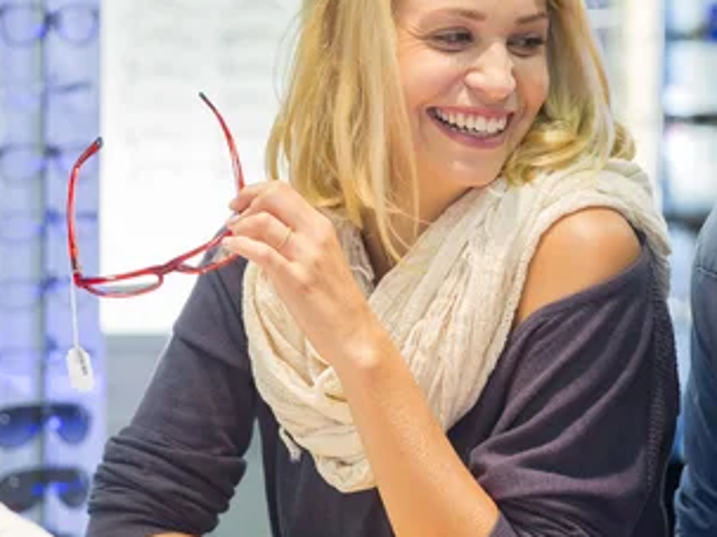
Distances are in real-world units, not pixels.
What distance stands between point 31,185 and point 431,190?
246cm

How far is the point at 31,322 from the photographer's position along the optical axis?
4837 mm

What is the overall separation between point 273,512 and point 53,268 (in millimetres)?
2359

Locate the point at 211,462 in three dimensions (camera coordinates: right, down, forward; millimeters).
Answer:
(-205, 271, 2505)

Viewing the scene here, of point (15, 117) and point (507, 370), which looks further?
point (15, 117)

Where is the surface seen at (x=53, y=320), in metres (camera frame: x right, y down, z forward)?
(-0.82, 0.14, 4.86)

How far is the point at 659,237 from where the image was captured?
2.44 meters

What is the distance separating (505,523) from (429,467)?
0.37ft

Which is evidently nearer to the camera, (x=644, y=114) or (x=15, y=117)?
(x=15, y=117)

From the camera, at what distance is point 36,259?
483 centimetres

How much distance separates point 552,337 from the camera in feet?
7.53

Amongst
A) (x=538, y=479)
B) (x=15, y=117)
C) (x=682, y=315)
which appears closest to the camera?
(x=538, y=479)

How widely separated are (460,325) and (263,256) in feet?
0.98

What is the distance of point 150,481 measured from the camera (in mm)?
2460

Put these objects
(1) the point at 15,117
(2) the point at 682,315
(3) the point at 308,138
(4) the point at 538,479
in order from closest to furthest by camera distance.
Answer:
(4) the point at 538,479 → (3) the point at 308,138 → (1) the point at 15,117 → (2) the point at 682,315

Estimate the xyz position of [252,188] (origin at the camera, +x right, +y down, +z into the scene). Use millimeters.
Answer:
(-131, -99, 2216)

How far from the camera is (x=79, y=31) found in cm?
478

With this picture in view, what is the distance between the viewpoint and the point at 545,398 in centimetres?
228

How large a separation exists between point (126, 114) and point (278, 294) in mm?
4029

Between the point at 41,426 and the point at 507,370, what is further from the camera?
the point at 41,426

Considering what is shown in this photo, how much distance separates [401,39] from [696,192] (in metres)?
4.09

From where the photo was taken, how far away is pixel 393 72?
8.11ft

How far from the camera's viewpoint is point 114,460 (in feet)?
8.20
